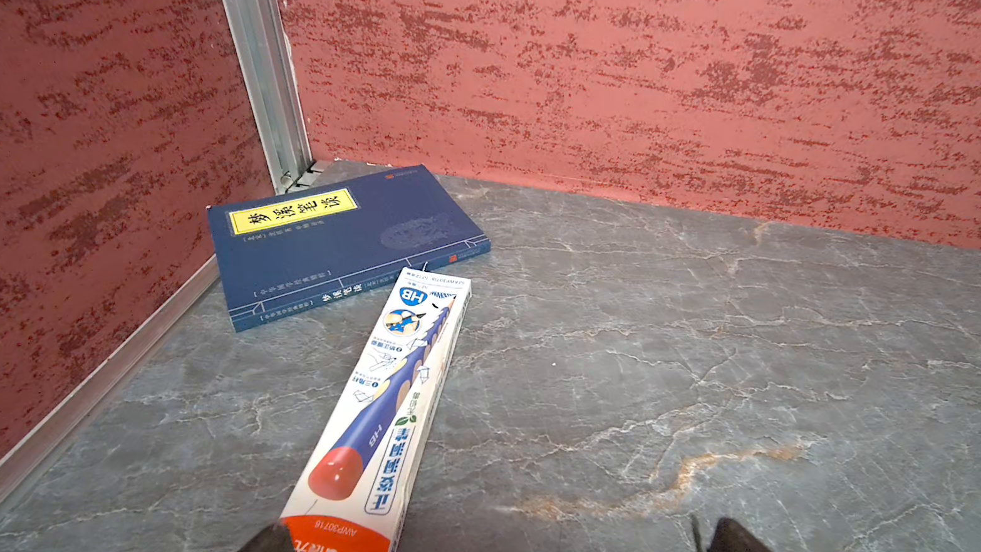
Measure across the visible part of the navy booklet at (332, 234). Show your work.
Physical size ≈ 18.0 cm
Edges: (220, 270), (449, 197)
Size in pixels = √((449 - 220)² + (270 - 197)²) = 240 px
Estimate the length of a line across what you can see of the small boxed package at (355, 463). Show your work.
Physical size ≈ 4.8 cm
Edges: (314, 451), (414, 480)
Size in pixels = √((414 - 314)² + (480 - 451)²) = 104 px
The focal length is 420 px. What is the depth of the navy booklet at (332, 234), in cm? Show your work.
Depth = focal length · physical size / size in pixels = 420 · 18.0 / 240 = 31.5 cm
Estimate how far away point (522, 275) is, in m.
0.323
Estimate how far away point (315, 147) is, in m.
0.464
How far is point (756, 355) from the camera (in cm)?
28.2
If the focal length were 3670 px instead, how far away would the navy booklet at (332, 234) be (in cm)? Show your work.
Depth = focal length · physical size / size in pixels = 3670 · 18.0 / 240 = 275.2 cm
